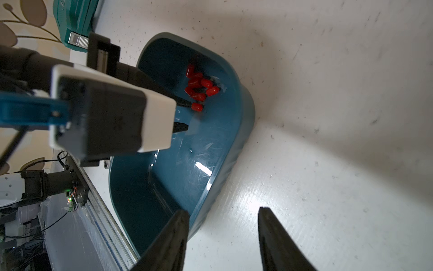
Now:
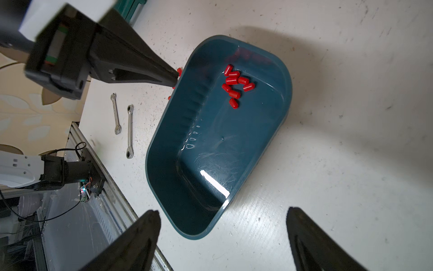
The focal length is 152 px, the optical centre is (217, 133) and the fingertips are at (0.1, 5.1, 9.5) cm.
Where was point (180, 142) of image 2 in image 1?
[150, 155]
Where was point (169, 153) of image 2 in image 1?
[139, 167]
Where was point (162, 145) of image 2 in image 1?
[127, 163]
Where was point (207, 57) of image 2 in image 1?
[160, 58]
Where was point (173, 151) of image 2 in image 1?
[143, 166]
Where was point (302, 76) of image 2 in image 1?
[271, 78]
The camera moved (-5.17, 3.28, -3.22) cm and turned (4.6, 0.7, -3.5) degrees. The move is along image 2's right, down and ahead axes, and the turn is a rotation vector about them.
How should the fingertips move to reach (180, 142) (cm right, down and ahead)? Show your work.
Match in image 1: (150, 155)
Lens distortion: small
Corrected for the turn = (150, 155) rotated by (-4.6, -0.7, 3.5) degrees = (145, 163)
Shift in x = 145 - 180 = -35 px
Pixels from centre = 145 - 217 = -72 px
Depth = (focal length * move right - pixels from centre * move ahead) / shift = (152 * (-5.17) - (-72) * (-3.22)) / (-35) = (-785.84 - 231.84) / (-35) = -1017.68 / (-35) = 29.1 cm
Right of the camera ~ -7.1 cm
Down from the camera ~ 1.5 cm
From the fingertips = (right, down, depth) - fingertips = (-7.1, 1.5, 29.1) - (0.1, 5.1, 9.5) = (-7.2, -3.6, 19.6) cm
Between the fingers? no
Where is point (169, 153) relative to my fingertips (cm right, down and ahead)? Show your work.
Match in image 1: (139, 167)
Lens distortion: small
Corrected for the turn = (139, 167) rotated by (-4.6, -0.7, 3.5) degrees = (133, 175)
Shift in x = 133 - 169 = -36 px
Pixels from centre = 133 - 217 = -84 px
Depth = (focal length * move right - pixels from centre * move ahead) / shift = (152 * (-5.17) - (-84) * (-3.22)) / (-36) = (-785.84 - 270.48) / (-36) = -1056.32 / (-36) = 29.3 cm
Right of the camera ~ -9.3 cm
Down from the camera ~ 3.5 cm
From the fingertips = (right, down, depth) - fingertips = (-9.3, 3.5, 29.3) - (0.1, 5.1, 9.5) = (-9.4, -1.6, 19.8) cm
Between the fingers? no
